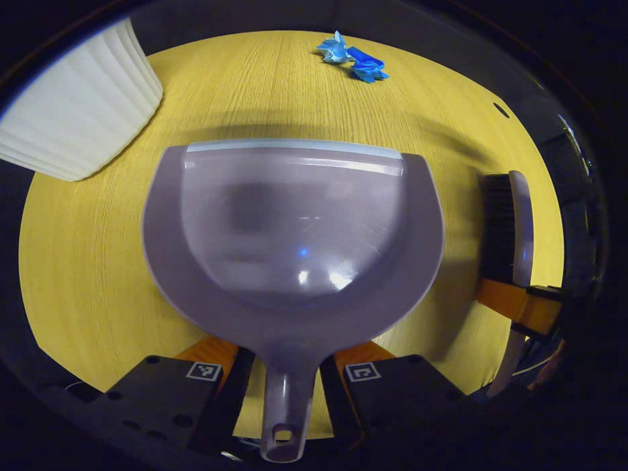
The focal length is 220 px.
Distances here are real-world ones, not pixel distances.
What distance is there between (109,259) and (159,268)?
9.3 centimetres

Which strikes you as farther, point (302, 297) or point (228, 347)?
point (302, 297)

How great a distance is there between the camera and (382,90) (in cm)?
20.8

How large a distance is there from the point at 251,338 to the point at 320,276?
64 millimetres

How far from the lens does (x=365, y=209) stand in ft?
0.501

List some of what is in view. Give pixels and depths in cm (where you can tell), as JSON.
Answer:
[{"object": "white garbage bin", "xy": [76, 123]}, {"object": "dustpan", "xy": [292, 230], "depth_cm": 14.6}]

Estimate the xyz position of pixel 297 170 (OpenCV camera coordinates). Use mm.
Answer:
(-10, -53, 147)

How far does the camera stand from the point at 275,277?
0.457 feet

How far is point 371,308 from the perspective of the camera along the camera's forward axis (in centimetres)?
12.3

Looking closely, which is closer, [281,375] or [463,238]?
[281,375]

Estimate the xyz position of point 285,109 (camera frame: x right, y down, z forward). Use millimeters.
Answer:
(-23, -142, 179)

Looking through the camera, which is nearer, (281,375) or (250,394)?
(281,375)

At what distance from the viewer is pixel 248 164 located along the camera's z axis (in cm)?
14.2

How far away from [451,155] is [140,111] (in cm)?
34.1

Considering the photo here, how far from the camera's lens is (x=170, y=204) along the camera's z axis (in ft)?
0.422

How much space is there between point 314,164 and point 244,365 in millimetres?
150

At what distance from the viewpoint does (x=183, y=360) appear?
6.7 cm

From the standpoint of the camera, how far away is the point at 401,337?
0.156m
